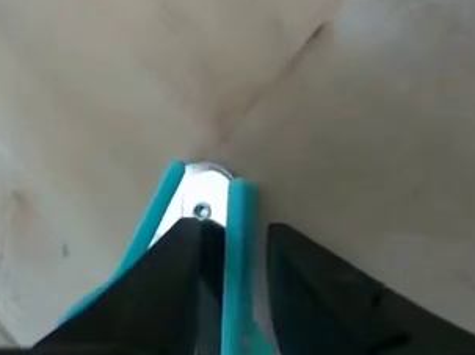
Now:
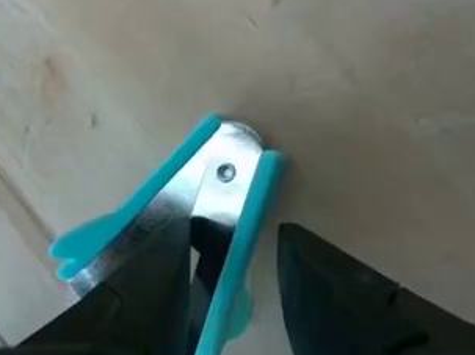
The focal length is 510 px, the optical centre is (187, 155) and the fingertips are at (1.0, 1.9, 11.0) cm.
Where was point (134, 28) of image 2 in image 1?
[95, 162]
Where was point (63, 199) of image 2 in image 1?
[39, 326]
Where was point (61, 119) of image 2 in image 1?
[33, 249]
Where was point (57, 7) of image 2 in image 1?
[21, 144]
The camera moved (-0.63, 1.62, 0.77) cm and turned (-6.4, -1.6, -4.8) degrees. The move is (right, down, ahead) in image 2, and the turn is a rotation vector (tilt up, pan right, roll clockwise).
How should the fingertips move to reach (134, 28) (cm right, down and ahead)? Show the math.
Same point in image 1: (95, 162)
Lens distortion: small
Corrected for the turn = (95, 162) rotated by (6.4, 1.6, 4.8) degrees = (111, 98)
Parallax in y = 98 - 28 = 70 px
Pixels from centre = 98 - 155 = -57 px
Depth = (focal length * move down - pixels from centre * move ahead) / parallax = (510 * 1.62 - (-57) * 0.77) / 70 = (826.2 - (-43.89)) / 70 = 870.09 / 70 = 12.4 cm
Right of the camera = (x - centre x) * depth / focal length = (134 - 187) * 12.4 / 510 = -1.3 cm
Down from the camera = (y - centre y) * depth / focal length = (28 - 155) * 12.4 / 510 = -3.1 cm
Offset = (right, down, depth) - fingertips = (-1.3, -3.1, 12.4) - (1.0, 1.9, 11.0) = (-2.3, -5.0, 1.4) cm
Between the fingers? no
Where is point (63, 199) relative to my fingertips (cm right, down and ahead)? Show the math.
Same point in image 1: (39, 326)
Lens distortion: small
Corrected for the turn = (39, 326) rotated by (6.4, 1.6, 4.8) degrees = (47, 252)
Parallax in y = 252 - 199 = 53 px
Pixels from centre = 252 - 155 = 97 px
Depth = (focal length * move down - pixels from centre * move ahead) / parallax = (510 * 1.62 - 97 * 0.77) / 53 = (826.2 - 74.69) / 53 = 751.51 / 53 = 14.2 cm
Right of the camera = (x - centre x) * depth / focal length = (63 - 187) * 14.2 / 510 = -3.5 cm
Down from the camera = (y - centre y) * depth / focal length = (199 - 155) * 14.2 / 510 = 1.2 cm
Offset = (right, down, depth) - fingertips = (-3.5, 1.2, 14.2) - (1.0, 1.9, 11.0) = (-4.5, -0.7, 3.2) cm
Between the fingers? no
